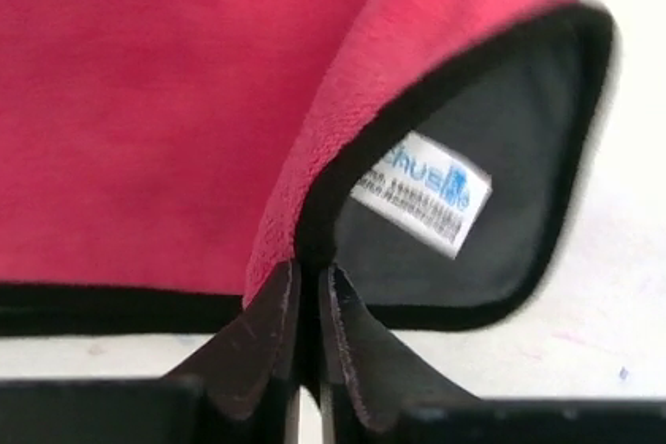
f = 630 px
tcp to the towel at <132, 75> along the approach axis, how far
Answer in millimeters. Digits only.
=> 71
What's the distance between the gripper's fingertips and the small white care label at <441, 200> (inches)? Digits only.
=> 3.1
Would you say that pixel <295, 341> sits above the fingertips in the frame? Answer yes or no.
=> No
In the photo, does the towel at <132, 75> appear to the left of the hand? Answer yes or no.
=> Yes
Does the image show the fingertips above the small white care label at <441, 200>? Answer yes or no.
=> No
